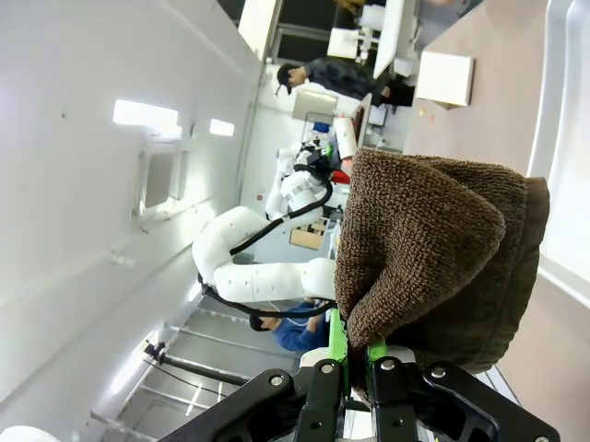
- What's the depth to the spot at (252, 120), in centimetres? Roughly is fine.
- 580 centimetres
- What's the depth to the spot at (228, 54), in centimetres? Roughly is fine.
- 399 centimetres
- What's the depth to the spot at (474, 85), in centimetres? Roughly is fine.
- 54 centimetres
- What's the depth to the spot at (61, 77), in centimetres? Roughly is fine.
- 149 centimetres
- What's the depth to the spot at (188, 332), in centimetres? Roughly is fine.
- 421 centimetres
